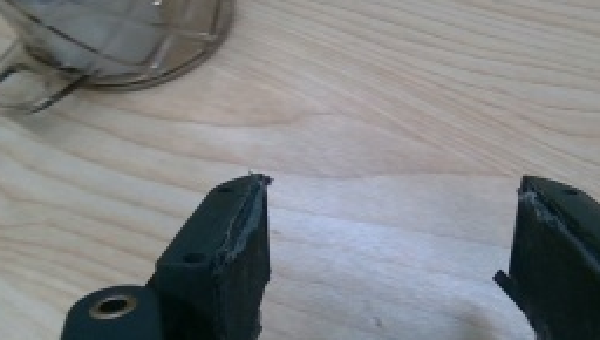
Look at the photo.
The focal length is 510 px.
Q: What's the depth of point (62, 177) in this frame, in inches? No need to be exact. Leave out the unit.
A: 6
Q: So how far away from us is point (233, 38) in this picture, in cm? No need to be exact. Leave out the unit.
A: 18
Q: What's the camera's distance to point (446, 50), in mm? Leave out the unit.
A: 167
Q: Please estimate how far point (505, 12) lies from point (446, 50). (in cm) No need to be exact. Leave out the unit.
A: 3
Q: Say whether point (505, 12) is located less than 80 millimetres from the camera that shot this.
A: No.
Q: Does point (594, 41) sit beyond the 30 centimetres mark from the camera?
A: No.
